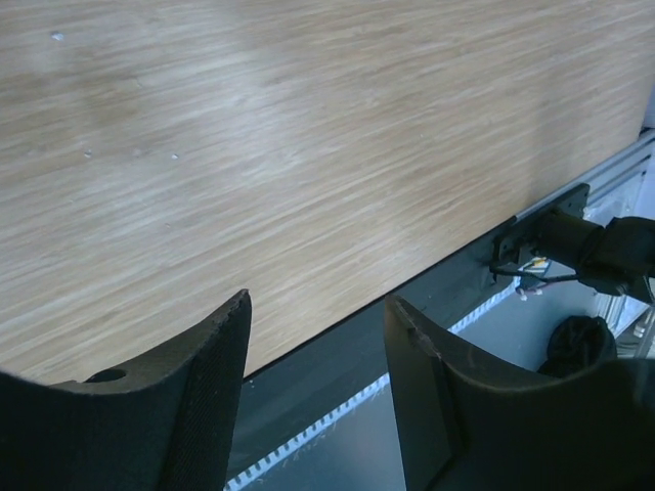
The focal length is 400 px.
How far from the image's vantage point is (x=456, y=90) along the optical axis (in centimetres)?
34.7

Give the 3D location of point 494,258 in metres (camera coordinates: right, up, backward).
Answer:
(0.204, -0.013, -0.493)

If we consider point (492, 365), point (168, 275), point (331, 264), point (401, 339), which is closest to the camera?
point (492, 365)

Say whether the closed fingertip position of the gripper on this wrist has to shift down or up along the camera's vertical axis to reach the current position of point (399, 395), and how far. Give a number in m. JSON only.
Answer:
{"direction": "down", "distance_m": 0.025}

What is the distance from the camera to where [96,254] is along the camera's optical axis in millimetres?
233

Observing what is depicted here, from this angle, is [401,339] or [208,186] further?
[208,186]

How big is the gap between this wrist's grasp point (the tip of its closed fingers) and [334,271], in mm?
202

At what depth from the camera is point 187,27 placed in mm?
214

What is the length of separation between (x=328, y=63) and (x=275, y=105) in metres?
0.047

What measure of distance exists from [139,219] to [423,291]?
0.985 ft

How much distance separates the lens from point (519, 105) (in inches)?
16.06

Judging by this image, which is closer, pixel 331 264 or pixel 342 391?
pixel 331 264

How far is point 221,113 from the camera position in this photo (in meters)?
0.242

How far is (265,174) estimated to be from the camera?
0.903 ft

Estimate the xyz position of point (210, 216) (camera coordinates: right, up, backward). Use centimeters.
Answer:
(-7.8, 2.1, -26.5)

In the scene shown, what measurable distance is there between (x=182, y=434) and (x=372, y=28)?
281 mm

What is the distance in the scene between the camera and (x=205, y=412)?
89 mm

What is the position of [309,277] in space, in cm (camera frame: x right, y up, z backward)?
(-1.6, -2.5, -33.8)

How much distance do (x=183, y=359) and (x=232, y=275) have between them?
21.4cm

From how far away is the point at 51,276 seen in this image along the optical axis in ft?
0.734

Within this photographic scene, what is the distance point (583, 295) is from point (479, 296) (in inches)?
14.17

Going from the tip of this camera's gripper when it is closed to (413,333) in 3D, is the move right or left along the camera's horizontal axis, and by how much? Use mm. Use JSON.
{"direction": "right", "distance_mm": 25}

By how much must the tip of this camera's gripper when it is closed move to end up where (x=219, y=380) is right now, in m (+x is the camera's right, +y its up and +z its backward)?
(-0.024, -0.015, 0.048)

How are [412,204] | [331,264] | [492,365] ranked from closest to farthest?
1. [492,365]
2. [331,264]
3. [412,204]

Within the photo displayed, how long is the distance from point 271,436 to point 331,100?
1.010 ft

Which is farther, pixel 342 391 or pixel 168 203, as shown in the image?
pixel 342 391

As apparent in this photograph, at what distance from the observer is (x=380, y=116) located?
0.311m
